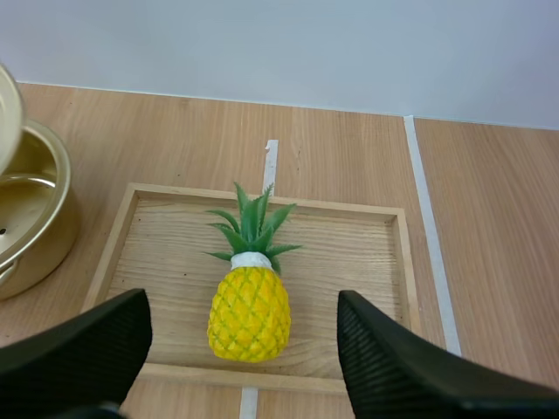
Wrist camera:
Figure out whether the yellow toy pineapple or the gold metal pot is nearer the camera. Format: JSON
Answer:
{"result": "yellow toy pineapple"}
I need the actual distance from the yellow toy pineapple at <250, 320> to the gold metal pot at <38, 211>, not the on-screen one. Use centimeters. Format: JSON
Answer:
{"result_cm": 23.6}
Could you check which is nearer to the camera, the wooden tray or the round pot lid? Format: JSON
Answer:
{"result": "round pot lid"}
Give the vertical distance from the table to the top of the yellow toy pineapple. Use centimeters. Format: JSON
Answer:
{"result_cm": 6.9}
